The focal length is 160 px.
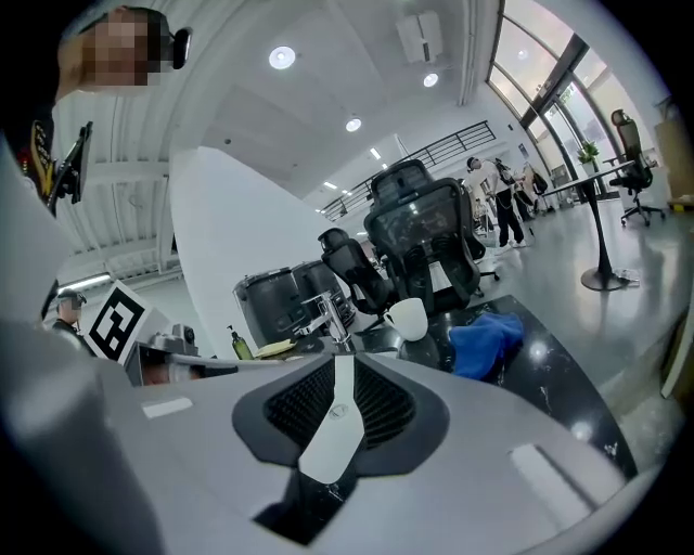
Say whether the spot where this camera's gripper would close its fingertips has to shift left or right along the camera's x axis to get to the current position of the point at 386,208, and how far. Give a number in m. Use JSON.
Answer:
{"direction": "right", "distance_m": 0.200}

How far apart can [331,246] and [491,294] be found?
62.21 inches

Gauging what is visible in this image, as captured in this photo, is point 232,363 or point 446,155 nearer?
point 232,363

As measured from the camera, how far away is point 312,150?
433.7cm

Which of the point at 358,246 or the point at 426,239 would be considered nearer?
the point at 426,239

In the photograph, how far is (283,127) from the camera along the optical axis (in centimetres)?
340.7

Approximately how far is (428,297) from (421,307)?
1.861ft

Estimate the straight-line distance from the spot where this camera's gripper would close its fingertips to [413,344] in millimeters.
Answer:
309

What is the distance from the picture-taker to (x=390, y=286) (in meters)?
1.346

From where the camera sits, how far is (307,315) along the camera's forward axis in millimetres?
1661

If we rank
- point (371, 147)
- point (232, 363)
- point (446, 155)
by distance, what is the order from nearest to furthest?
1. point (232, 363)
2. point (446, 155)
3. point (371, 147)

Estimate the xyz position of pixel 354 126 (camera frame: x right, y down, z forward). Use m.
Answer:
(0.220, -4.575, 4.008)

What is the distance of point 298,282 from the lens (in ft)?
7.007

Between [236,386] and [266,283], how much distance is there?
1510mm

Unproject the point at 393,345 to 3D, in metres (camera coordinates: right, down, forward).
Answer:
(0.115, 0.176, 0.381)

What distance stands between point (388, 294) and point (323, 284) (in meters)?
1.053

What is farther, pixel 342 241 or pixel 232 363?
pixel 342 241

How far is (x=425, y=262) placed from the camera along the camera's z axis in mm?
811

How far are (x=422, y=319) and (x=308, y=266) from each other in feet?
6.124

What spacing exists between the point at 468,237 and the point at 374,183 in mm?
1134

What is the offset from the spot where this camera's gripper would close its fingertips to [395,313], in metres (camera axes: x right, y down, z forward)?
(0.119, 0.037, 0.257)

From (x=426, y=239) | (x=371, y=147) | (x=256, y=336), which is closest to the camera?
(x=426, y=239)

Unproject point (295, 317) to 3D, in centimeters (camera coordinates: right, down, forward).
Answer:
(-50.3, 41.4, 153.4)

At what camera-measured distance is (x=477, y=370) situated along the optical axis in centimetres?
18.2

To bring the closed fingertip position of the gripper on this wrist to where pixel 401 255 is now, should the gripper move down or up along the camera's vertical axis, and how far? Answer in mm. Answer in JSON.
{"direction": "up", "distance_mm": 163}

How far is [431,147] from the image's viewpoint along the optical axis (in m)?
4.291

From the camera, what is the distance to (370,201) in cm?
570.5
